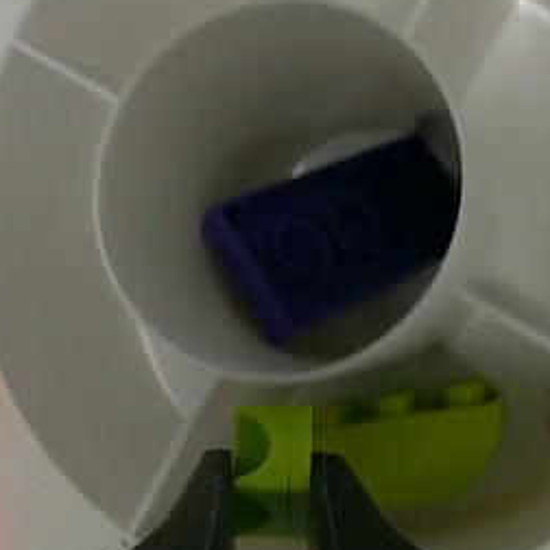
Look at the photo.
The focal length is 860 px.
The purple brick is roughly 0.030 m across.
